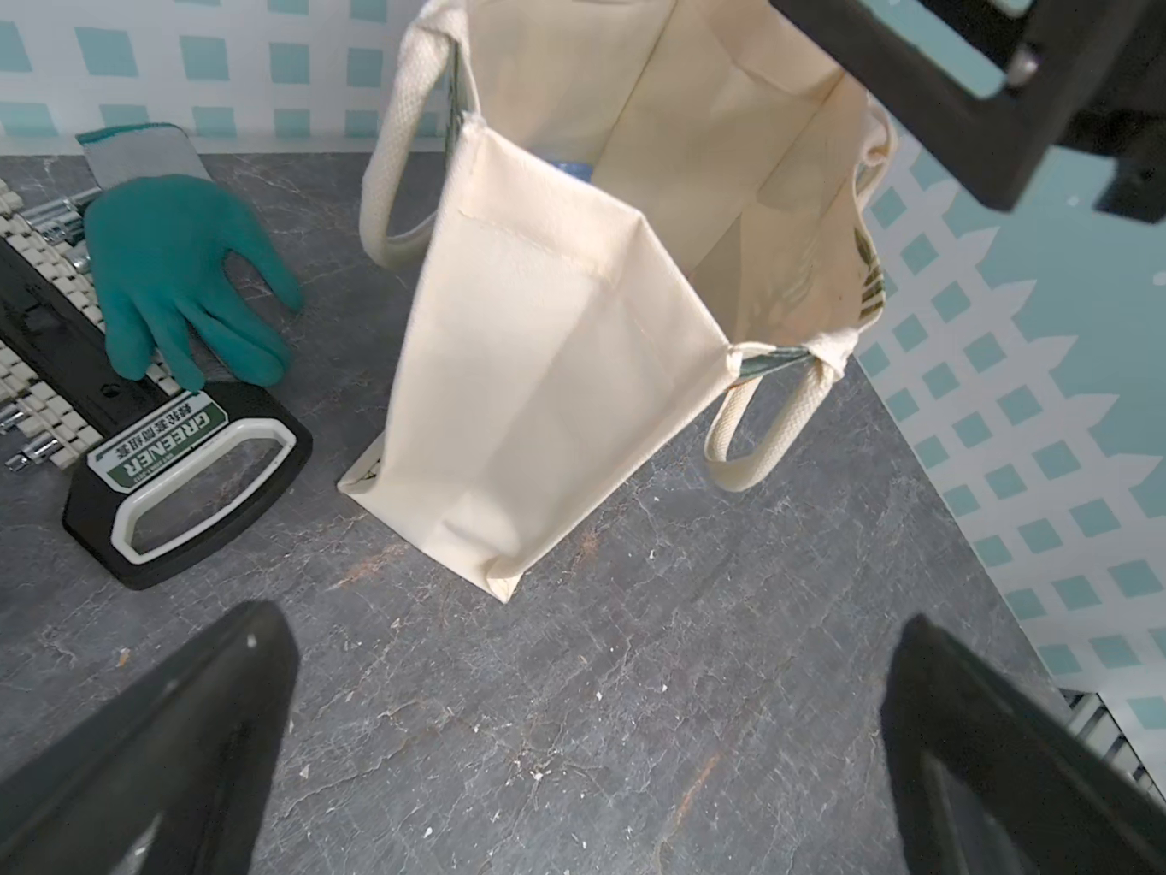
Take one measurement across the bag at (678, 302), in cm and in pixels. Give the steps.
True size ~ 16.1 cm
Endpoints: (418, 283), (875, 318)
Size in the image = sqrt((875 - 418)**2 + (318 - 283)**2) = 458 px
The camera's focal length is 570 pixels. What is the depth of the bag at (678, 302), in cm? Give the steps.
Depth = focal length * true size / size in the image = 570 * 16.1 / 458 = 20.0 cm
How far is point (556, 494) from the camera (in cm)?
27.1
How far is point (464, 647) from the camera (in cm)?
36.4
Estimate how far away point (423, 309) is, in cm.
21.5
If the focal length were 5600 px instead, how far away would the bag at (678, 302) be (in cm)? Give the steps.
Depth = focal length * true size / size in the image = 5600 * 16.1 / 458 = 196.9 cm
